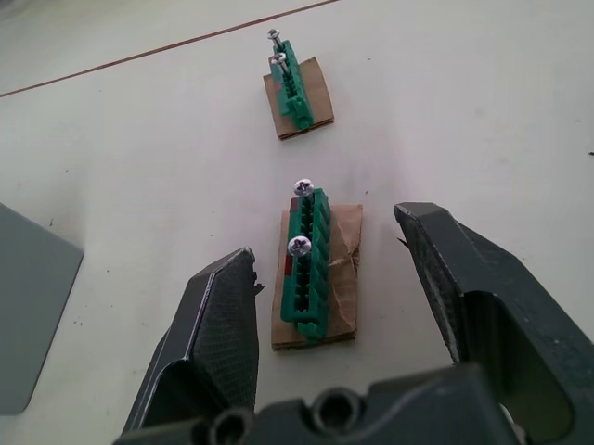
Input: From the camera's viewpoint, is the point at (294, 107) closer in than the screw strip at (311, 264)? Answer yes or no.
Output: no
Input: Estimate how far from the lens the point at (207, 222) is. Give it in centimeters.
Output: It's 14.3 cm away.
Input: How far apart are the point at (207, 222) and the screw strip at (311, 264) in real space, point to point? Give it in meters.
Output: Around 0.063 m, point to point.
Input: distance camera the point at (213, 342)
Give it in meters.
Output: I'd say 0.073 m.
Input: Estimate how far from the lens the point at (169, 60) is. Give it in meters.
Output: 0.207 m or so.
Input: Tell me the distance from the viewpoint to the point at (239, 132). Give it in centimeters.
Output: About 16.2 cm.
